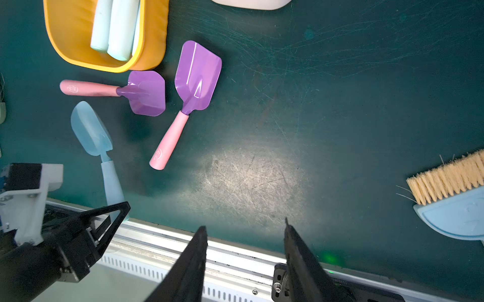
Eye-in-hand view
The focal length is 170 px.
**Question:** gripper to the purple shovel located at (x=143, y=90) move?? left right up down fwd back
Reply in plain English.
**Answer:** Expressed in the hand's own frame, the displacement to the purple shovel located at (x=143, y=90) is 17.1 cm left, 3.3 cm up and 23.3 cm forward.

**Question:** Distance the end effector must still advance to draw even with the tan-bristled brush? Reply in plain English.
**Answer:** Looking down the gripper's axis, the fingertips are behind the tan-bristled brush by 11.7 cm.

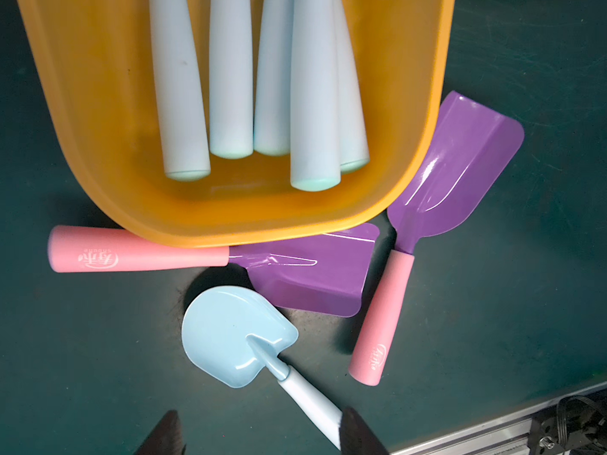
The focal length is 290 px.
**Question:** gripper to the purple shovel located at (x=478, y=138) move?? left right up down fwd back
Reply in plain English.
**Answer:** Expressed in the hand's own frame, the displacement to the purple shovel located at (x=478, y=138) is 14.7 cm right, 5.9 cm up and 14.2 cm forward.

**Question:** Distance the end effector must still advance to draw even with the pink handle located at (x=378, y=329)? Reply in plain English.
**Answer:** Looking down the gripper's axis, the fingertips are behind the pink handle located at (x=378, y=329) by 11.4 cm.

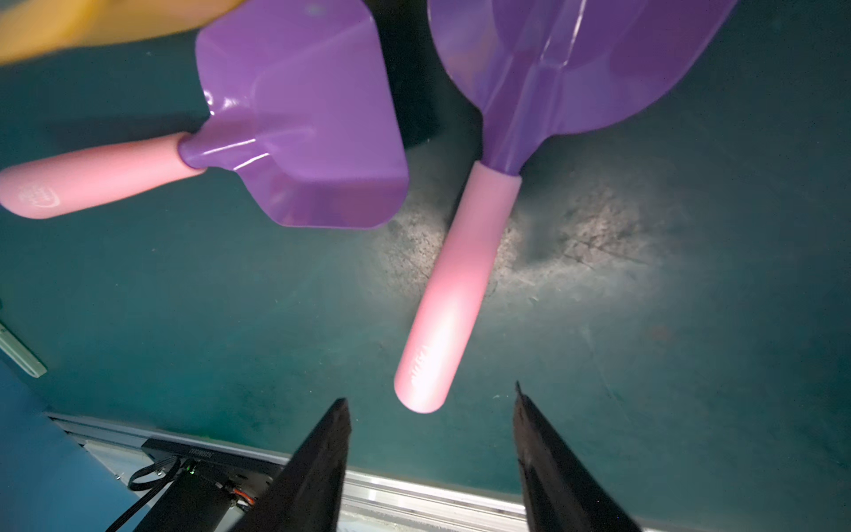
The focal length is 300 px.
**Question:** gripper to the purple shovel located at (x=299, y=128) move?? left right up down fwd back
Reply in plain English.
**Answer:** Expressed in the hand's own frame, the displacement to the purple shovel located at (x=299, y=128) is 4.8 cm left, 7.6 cm up and 5.5 cm forward.

